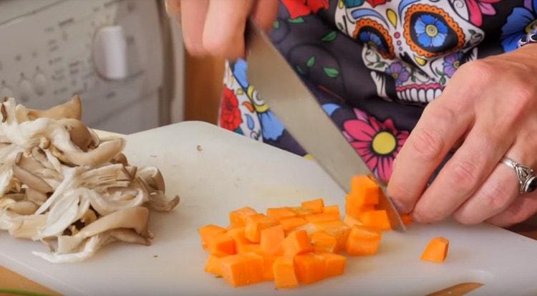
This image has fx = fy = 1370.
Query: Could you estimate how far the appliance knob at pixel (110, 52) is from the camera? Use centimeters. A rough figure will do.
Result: ~143 centimeters
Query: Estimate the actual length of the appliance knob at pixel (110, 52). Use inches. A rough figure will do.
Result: ~2 inches
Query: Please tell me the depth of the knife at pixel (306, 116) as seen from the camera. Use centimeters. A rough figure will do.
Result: ~98 centimeters
